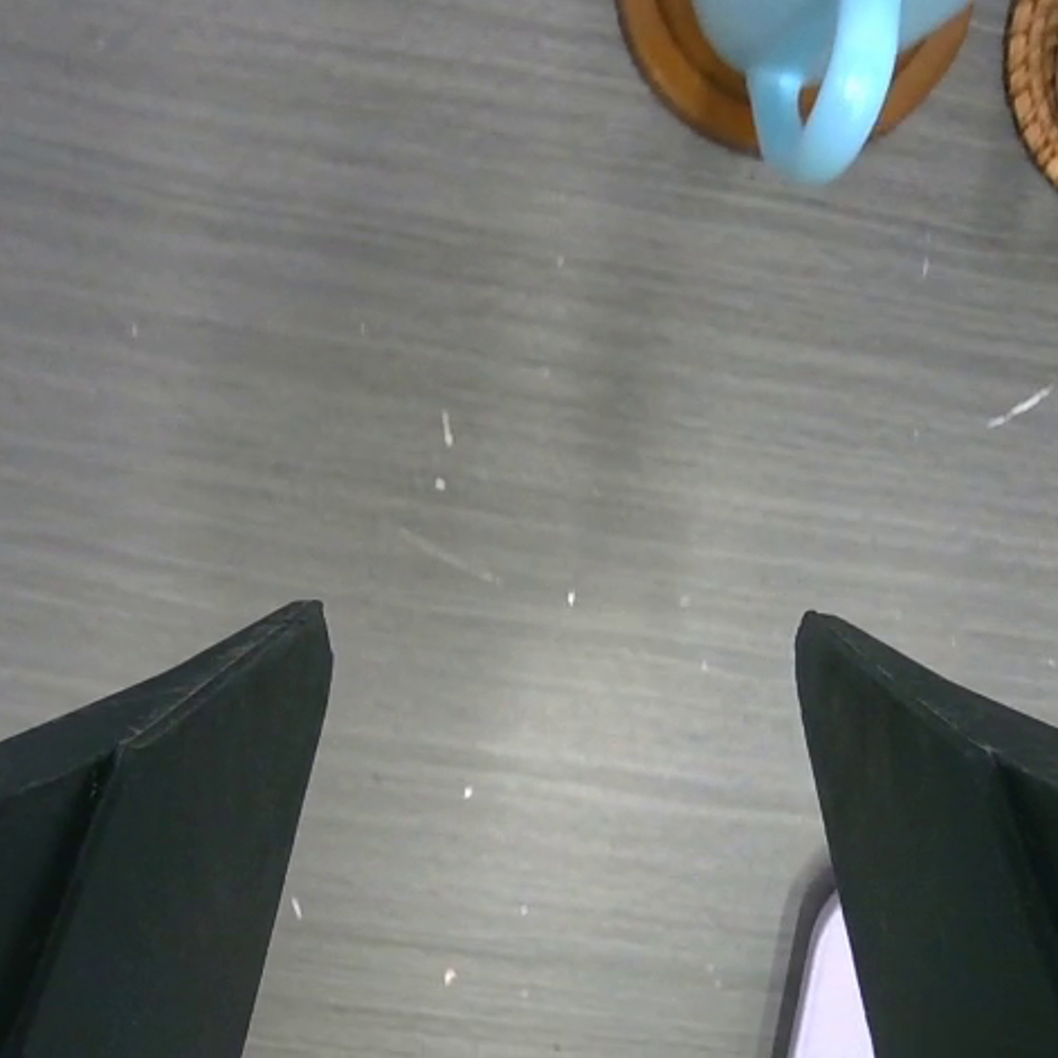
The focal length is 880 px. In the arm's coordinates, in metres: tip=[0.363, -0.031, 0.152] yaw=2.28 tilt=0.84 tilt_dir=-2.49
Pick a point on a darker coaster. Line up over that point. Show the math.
Darker coaster: at (675, 59)
Spot straight below the gripper: (536, 557)
Offset right in the picture ≈ 0.039 m
Offset up in the picture ≈ 0.150 m
Picture right, in the arm's axes = (cos(yaw), sin(yaw)) = (cos(2.28), sin(2.28)) = (-0.651, 0.759)
Picture up, in the arm's axes = (-sin(yaw), cos(yaw)) = (-0.759, -0.651)
Move = offset right · picture right + offset up · picture up = 0.039 · (-0.651, 0.759) + 0.150 · (-0.759, -0.651) = (-0.139, -0.068) m
Goal = tip + move = (0.363, -0.031) + (-0.139, -0.068) = (0.224, -0.099) m
Length of the move = √((-0.139)² + (-0.068)²) = 0.155 m
Already lined up (within 0.02 m)? 0.155 ≥ 0.02, so no
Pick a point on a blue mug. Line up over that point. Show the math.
Blue mug: at (749, 25)
Spot straight below the gripper: (536, 557)
Offset right in the picture ≈ 0.051 m
Offset up in the picture ≈ 0.141 m
Picture right, in the arm's axes = (cos(yaw), sin(yaw)) = (cos(2.28), sin(2.28)) = (-0.651, 0.759)
Picture up, in the arm's axes = (-sin(yaw), cos(yaw)) = (-0.759, -0.651)
Move = offset right · picture right + offset up · picture up = 0.051 · (-0.651, 0.759) + 0.141 · (-0.759, -0.651) = (-0.140, -0.053) m
Goal = tip + move = (0.363, -0.031) + (-0.140, -0.053) = (0.223, -0.084) m
Length of the move = √((-0.140)² + (-0.053)²) = 0.150 m
Already lined up (within 0.02 m)? 0.150 ≥ 0.02, so no
